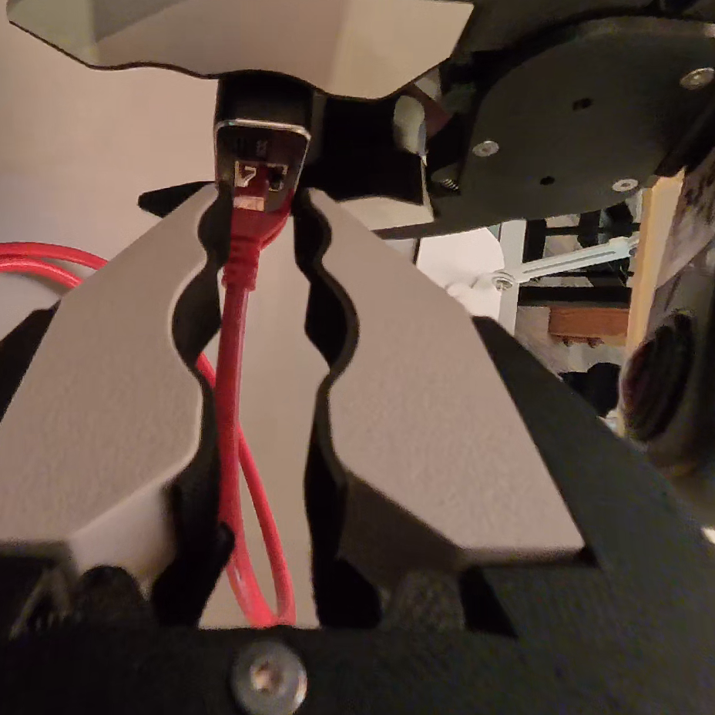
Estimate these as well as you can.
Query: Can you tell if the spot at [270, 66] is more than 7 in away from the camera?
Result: No
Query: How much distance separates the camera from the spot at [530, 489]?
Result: Estimated at 7.6 cm.
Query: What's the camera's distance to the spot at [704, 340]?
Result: Its depth is about 11.7 cm.
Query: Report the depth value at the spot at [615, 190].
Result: It's roughly 17.2 cm from the lens.
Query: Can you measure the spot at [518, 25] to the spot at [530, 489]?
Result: Approximately 9.0 cm.
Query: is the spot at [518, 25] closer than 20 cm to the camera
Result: Yes
